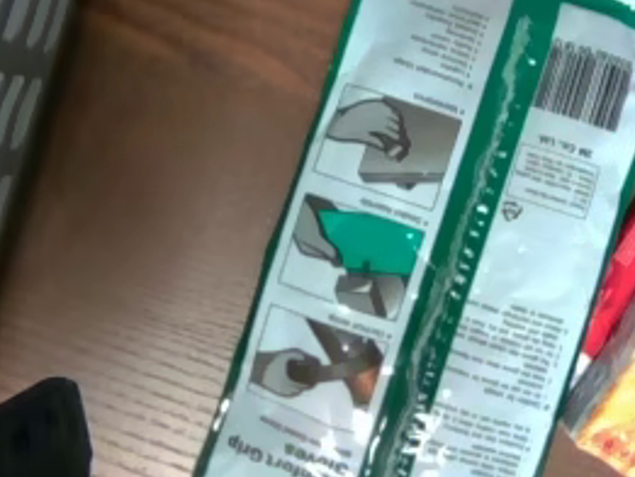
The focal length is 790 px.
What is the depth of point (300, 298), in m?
0.320
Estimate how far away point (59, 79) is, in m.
0.329
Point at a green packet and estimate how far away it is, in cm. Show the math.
Pixel: (499, 69)
Endpoints: (275, 231), (583, 331)
Apparent span = √((583 − 275)² + (331 − 231)²) = 324 px
Actual span ≈ 13.2 cm
Distance = focal length × actual span ÷ apparent span = 790 × 13.2 ÷ 324 = 32.2 cm
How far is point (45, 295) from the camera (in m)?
0.328
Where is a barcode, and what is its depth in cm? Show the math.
Pixel: (587, 81)
Endpoints: (545, 71), (626, 98)
Apparent span = √((626 − 545)² + (98 − 71)²) = 85 px
Actual span ≈ 3.5 cm
Distance = focal length × actual span ÷ apparent span = 790 × 3.5 ÷ 85 = 32.5 cm
